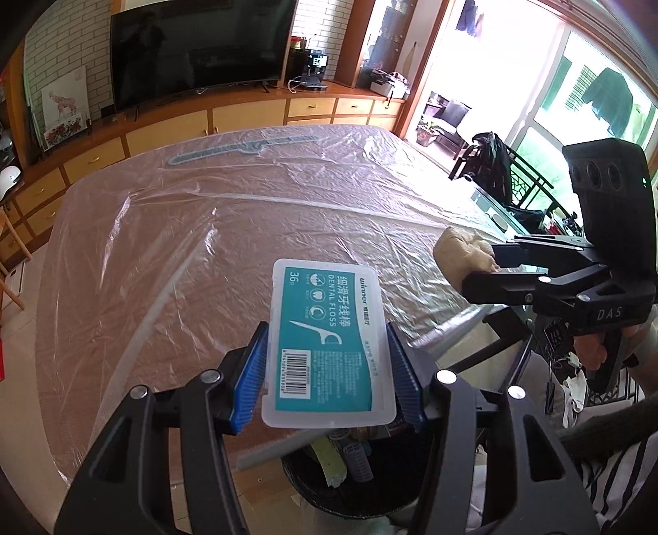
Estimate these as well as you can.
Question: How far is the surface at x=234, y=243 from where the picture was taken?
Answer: Roughly 25.0 centimetres.

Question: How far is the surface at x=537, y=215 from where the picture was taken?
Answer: Roughly 131.9 centimetres.

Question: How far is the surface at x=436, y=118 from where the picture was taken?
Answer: Roughly 275.1 centimetres.

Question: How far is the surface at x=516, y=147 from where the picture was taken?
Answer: Roughly 163.1 centimetres.

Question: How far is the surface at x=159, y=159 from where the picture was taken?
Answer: Roughly 31.8 centimetres.

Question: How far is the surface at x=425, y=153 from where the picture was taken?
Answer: Roughly 249.9 centimetres.

